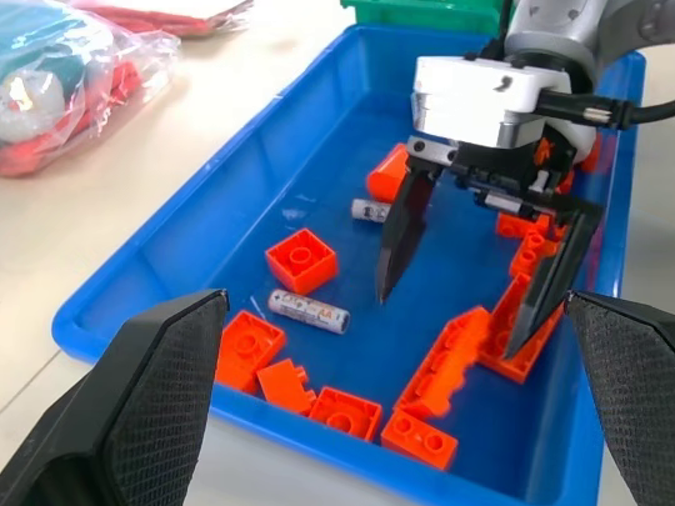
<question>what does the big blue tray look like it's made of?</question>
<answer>it looks like it's made of plastic.</answer>
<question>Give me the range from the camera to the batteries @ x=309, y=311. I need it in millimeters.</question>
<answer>approximately 263 mm</answer>
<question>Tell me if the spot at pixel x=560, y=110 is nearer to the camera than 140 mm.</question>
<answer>no</answer>
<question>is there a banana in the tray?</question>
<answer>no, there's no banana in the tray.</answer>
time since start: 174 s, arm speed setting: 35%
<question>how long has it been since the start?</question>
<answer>it's been 174 seconds since the start.</answer>
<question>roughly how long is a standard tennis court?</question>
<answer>about 24 metres</answer>
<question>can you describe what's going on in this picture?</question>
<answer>a robot arm with a dark two-fingered gripper is reaching into a blue tray holding orange-red toy bricks and a couple of batteries. the tray sits on a pale surface, with clear plastic bags of colourful things off to the left and something green behind it. another pair of dark gripper fingers shows at the left and right edges.</answer>
